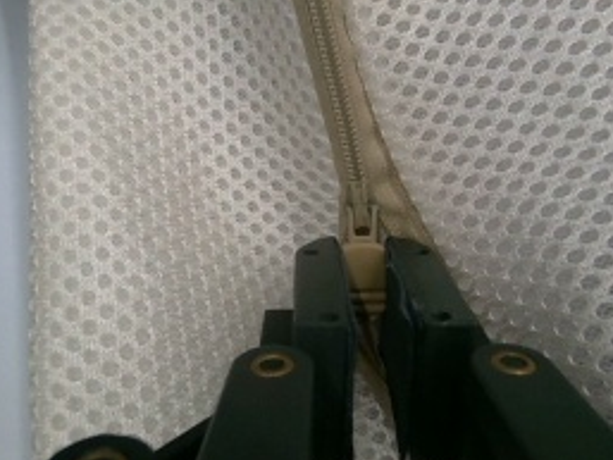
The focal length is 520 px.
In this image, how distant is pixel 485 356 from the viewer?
0.213 ft

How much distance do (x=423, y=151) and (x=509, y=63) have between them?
22 millimetres

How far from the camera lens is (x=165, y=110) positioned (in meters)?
0.11

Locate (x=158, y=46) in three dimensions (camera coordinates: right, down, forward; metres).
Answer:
(-0.031, -0.039, 0.112)

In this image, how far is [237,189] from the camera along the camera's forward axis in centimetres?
10.5

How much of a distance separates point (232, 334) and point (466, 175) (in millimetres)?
52

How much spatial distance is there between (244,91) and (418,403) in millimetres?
72

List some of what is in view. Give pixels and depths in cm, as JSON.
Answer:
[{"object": "beige zipper", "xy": [327, 67], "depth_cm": 10.4}]

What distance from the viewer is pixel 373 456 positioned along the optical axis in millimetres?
87

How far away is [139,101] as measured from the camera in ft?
0.35

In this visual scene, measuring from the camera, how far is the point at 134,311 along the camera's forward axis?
0.09 meters

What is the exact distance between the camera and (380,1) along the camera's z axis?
10.4 cm

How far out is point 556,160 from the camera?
0.09m

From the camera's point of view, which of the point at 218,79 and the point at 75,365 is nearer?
the point at 75,365

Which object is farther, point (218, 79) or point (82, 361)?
point (218, 79)

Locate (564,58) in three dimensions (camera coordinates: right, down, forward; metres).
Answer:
(0.045, -0.030, 0.090)

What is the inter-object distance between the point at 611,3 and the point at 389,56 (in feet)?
0.13

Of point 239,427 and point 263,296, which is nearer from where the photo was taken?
point 239,427
